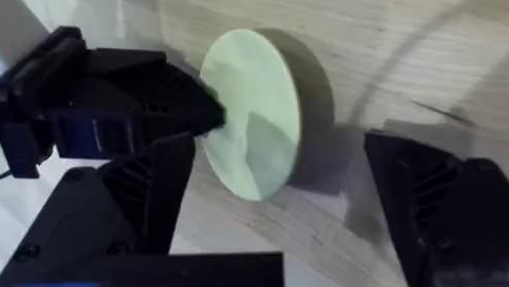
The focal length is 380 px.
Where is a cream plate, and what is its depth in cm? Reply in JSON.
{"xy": [250, 148], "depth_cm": 25.8}
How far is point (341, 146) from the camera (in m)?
0.243
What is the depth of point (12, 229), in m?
0.515
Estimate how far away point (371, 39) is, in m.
0.224
